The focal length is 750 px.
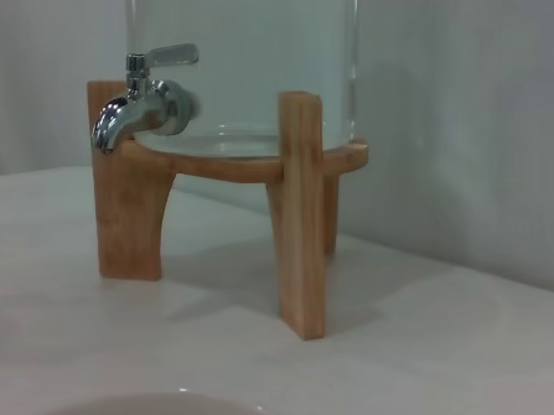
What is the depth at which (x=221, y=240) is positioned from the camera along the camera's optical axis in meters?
0.65

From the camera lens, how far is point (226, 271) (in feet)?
1.87

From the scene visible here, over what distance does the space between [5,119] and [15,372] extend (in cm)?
78.3

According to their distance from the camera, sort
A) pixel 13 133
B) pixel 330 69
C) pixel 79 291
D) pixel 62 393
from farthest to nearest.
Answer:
1. pixel 13 133
2. pixel 79 291
3. pixel 330 69
4. pixel 62 393

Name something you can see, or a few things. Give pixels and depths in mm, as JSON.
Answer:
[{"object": "faucet", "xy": [143, 99], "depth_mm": 431}, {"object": "wooden stand", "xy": [300, 212], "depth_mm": 427}]

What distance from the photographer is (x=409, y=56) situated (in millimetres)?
581

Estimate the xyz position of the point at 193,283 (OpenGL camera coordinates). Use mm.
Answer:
(-60, -54, -543)

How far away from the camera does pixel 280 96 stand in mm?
431

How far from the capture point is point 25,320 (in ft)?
1.55

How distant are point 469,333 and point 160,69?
244 millimetres

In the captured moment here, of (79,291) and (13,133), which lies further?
(13,133)

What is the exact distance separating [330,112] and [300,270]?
10.0 centimetres

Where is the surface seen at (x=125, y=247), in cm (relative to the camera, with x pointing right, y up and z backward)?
(-10.9, -2.8, -54.0)

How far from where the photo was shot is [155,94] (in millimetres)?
437

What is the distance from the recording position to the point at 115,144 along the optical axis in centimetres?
42.2

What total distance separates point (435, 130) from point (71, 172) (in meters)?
0.52

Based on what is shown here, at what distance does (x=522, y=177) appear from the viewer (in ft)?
1.75

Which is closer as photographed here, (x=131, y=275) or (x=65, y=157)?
(x=131, y=275)
